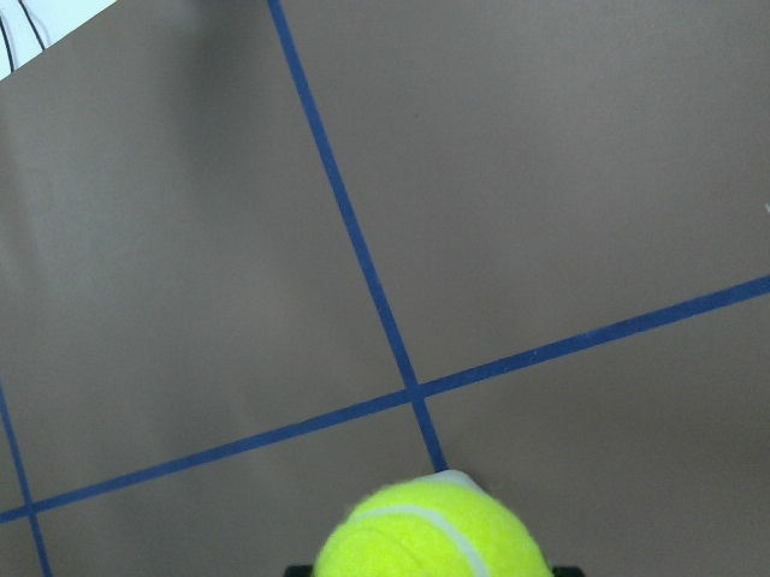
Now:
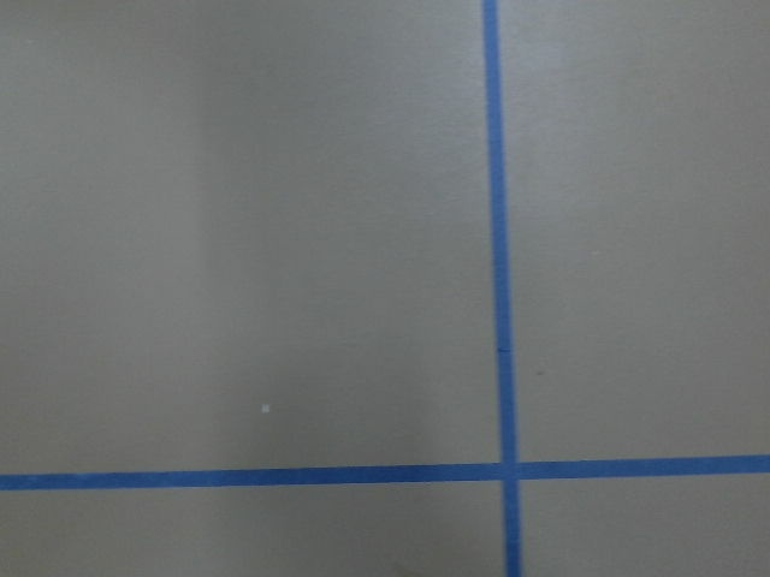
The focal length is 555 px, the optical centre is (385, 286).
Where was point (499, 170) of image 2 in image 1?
out of view
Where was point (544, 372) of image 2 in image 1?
out of view
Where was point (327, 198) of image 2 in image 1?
out of view
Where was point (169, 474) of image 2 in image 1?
[697, 300]
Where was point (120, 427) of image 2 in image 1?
[624, 273]
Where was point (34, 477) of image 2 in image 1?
[550, 348]
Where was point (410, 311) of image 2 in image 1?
out of view
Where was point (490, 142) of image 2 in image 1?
out of view
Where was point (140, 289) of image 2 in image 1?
[588, 136]
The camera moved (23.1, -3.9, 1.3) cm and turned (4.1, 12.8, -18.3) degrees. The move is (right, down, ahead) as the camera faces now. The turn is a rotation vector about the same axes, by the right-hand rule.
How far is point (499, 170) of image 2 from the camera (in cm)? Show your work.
Same point in image 1: out of view, so can't triangulate
Depth by eye ≈ 36.0 cm
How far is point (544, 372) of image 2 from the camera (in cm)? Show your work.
Same point in image 1: out of view, so can't triangulate
Depth by eye ≈ 34.0 cm
